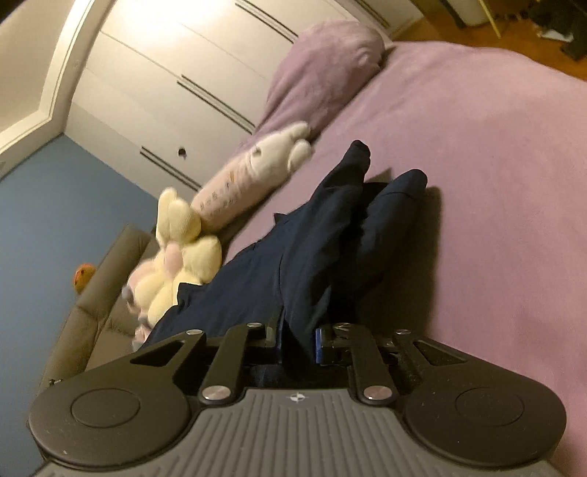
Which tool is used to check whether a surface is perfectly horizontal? A spirit level
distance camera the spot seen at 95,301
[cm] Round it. 138 cm.
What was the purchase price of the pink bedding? The price of the pink bedding cannot be determined from the photo.
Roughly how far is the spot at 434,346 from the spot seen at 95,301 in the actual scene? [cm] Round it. 188 cm.
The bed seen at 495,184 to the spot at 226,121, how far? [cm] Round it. 222 cm.
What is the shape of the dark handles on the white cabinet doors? The handles are long, thin and straight.
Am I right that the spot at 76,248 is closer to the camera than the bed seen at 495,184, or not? No.
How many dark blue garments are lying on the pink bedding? One garment
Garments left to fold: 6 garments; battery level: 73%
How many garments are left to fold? There are 6 garments left to fold.
